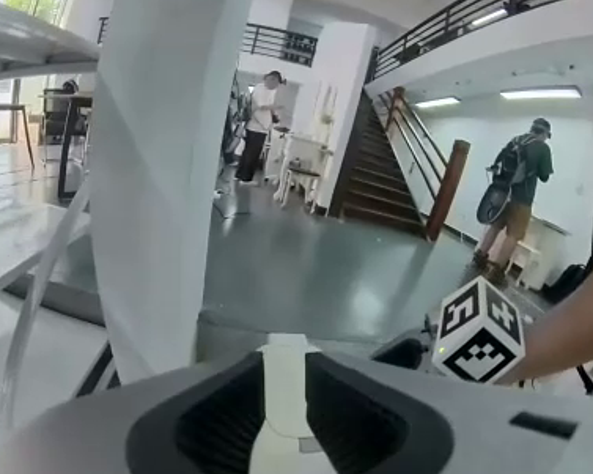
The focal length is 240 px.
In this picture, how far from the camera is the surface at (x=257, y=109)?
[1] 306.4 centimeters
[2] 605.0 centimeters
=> [1] 306.4 centimeters
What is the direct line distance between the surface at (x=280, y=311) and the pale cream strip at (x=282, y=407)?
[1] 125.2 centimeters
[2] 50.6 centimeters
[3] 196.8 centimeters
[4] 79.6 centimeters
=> [2] 50.6 centimeters
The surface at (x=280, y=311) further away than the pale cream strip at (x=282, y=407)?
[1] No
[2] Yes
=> [2] Yes
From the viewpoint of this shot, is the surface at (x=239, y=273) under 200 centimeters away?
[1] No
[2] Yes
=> [2] Yes
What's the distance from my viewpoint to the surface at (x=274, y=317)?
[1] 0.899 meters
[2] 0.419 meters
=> [1] 0.899 meters
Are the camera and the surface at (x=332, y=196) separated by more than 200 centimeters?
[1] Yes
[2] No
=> [1] Yes
